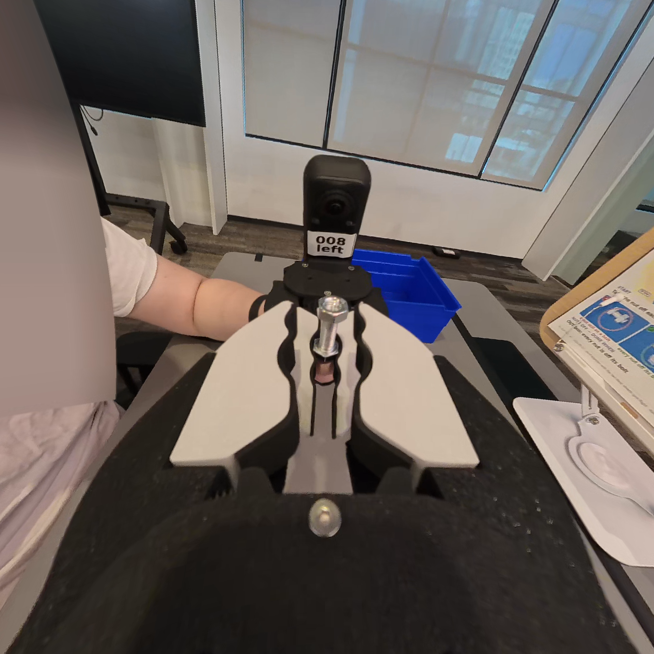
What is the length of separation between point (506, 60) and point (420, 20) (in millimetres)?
779

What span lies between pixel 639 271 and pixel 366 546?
0.501m

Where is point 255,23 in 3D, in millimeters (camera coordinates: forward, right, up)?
(2021, -528, 2237)

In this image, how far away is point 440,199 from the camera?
109.69 inches

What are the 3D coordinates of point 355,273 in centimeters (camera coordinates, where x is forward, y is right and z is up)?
(23.3, 2.4, 4.6)

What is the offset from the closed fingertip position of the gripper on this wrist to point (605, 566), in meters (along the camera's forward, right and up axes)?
(0.163, 0.311, -0.277)

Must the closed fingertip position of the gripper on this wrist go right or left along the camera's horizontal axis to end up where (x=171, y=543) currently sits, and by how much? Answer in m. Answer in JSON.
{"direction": "left", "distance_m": 0.025}

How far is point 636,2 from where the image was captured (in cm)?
202.9

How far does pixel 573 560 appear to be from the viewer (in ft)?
0.156

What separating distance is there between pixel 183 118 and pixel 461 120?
2.366 m

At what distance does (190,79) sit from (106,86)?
0.363 m

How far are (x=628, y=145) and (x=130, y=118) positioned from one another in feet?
13.481

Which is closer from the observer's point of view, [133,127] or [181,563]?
[181,563]

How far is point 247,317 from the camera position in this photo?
0.391 meters

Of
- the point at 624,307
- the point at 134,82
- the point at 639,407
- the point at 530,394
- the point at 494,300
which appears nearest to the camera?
the point at 639,407

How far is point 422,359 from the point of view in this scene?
0.301 feet

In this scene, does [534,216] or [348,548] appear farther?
[534,216]

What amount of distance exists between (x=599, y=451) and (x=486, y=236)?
318.3cm

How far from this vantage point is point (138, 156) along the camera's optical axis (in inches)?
95.04

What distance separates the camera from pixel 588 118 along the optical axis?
2404 mm

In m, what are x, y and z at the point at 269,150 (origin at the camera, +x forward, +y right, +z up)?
(2.464, -0.515, 1.583)

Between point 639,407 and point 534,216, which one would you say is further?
point 534,216

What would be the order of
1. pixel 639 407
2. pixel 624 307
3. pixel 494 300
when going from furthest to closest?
pixel 494 300
pixel 624 307
pixel 639 407

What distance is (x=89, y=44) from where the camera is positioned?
110.4 centimetres

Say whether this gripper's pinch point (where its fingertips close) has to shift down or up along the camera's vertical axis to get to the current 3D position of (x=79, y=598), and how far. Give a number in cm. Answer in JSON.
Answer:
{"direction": "down", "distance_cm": 5.2}

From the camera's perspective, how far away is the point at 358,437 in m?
0.072

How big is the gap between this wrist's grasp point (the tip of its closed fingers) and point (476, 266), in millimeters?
3314
